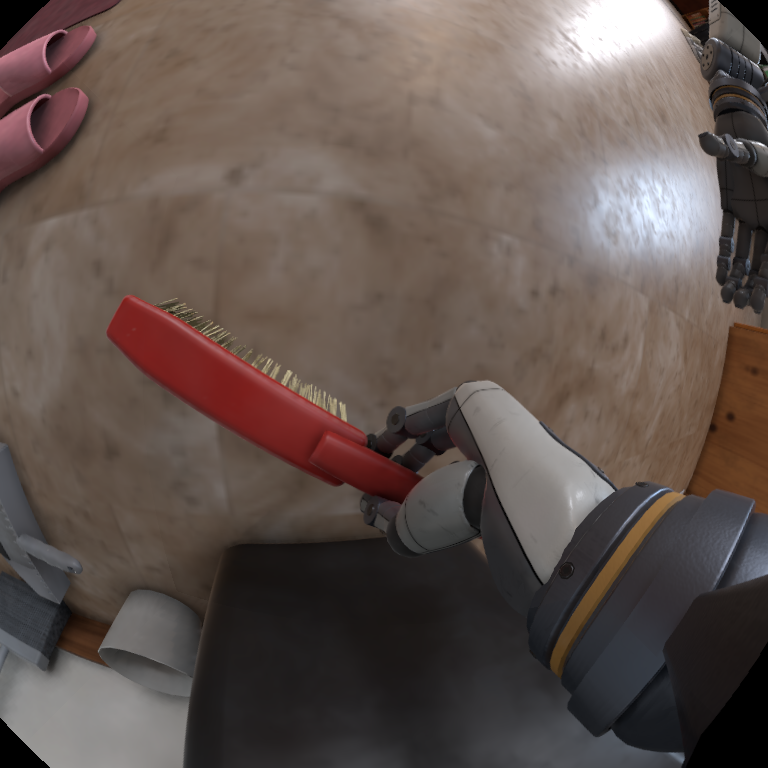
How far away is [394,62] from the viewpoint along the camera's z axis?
19.1 centimetres

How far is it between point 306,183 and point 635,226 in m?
0.49

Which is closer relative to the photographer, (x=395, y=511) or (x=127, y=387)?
(x=395, y=511)

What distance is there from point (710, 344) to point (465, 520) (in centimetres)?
105.9

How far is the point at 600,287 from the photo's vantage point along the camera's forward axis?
32.9 cm

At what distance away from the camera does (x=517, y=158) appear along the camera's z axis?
0.831ft

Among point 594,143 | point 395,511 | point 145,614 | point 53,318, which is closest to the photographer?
point 395,511

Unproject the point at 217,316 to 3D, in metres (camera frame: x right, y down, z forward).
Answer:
(-0.137, -0.055, 0.222)

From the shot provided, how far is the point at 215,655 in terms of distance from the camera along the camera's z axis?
0.14 meters

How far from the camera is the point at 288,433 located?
149mm

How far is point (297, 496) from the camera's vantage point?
11.13 inches

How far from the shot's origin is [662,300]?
1.275 feet

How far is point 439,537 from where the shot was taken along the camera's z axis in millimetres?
97

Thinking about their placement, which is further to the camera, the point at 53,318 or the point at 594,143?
the point at 594,143

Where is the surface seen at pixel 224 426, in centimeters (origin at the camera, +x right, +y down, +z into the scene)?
(-8.2, 2.2, 14.1)

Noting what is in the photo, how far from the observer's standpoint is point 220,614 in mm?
180

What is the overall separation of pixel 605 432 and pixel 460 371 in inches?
12.60

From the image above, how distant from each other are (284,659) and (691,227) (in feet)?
3.34

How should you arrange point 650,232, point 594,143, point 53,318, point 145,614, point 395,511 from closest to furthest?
point 395,511 < point 53,318 < point 145,614 < point 594,143 < point 650,232

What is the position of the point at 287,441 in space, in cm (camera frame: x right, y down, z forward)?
(-4.9, 2.9, 14.9)

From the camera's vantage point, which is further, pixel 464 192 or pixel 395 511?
pixel 464 192

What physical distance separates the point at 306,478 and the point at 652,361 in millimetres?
602

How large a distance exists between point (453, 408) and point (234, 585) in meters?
0.26
